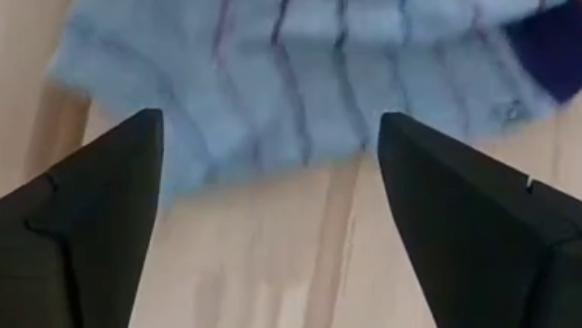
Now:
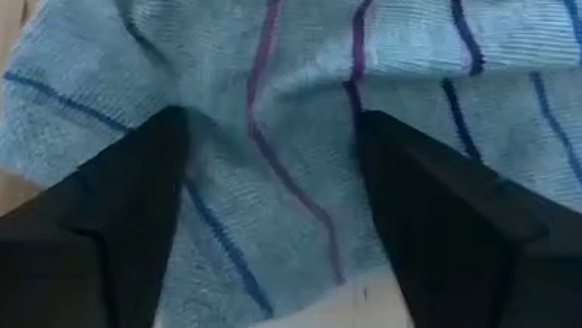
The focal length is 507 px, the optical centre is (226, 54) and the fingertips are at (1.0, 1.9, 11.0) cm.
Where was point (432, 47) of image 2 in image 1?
[321, 26]
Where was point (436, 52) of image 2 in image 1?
[323, 28]
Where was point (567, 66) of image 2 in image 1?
[398, 43]
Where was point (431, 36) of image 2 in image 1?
[321, 20]
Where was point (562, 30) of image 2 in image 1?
[395, 24]
